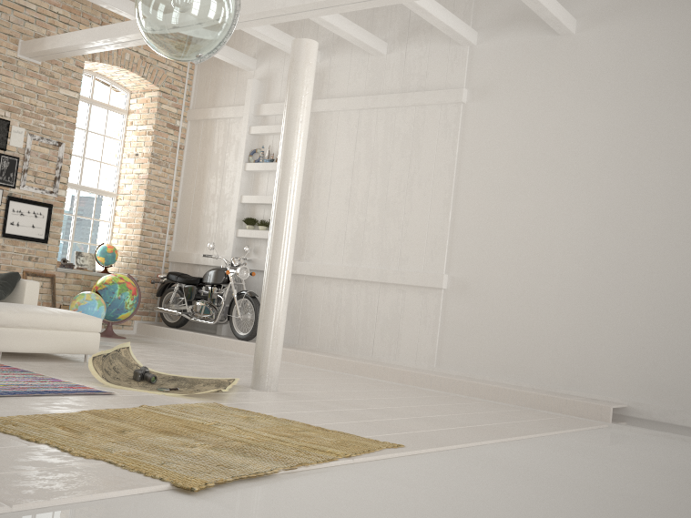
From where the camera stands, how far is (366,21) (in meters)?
10.9

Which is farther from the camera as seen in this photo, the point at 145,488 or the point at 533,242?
the point at 533,242

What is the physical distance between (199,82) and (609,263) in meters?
6.75

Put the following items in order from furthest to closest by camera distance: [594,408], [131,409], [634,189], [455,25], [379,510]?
[455,25], [634,189], [594,408], [131,409], [379,510]

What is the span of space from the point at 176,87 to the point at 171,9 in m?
8.84

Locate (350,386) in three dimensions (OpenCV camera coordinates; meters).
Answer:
(0.04, 1.30, 8.42)

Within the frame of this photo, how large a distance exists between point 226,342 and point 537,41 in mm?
5379

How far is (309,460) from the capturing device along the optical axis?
420cm

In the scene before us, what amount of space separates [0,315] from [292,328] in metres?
5.05

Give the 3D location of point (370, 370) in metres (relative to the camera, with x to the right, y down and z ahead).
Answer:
(0.28, 1.29, 9.62)

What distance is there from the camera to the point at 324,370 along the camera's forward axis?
990 centimetres

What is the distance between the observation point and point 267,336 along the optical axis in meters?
6.99

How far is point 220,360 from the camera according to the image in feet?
30.6

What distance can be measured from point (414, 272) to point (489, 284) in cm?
92

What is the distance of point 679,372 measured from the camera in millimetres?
8441

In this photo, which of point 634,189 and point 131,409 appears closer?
point 131,409

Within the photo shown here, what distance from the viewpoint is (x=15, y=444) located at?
355 cm

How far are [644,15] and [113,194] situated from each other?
24.8 ft

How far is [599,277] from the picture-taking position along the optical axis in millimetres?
8943

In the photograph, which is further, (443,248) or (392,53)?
(392,53)

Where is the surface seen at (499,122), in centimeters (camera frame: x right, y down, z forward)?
(176, -159, 973)

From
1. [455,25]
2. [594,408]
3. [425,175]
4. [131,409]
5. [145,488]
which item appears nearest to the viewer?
[145,488]

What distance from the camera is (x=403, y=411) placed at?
6.89m
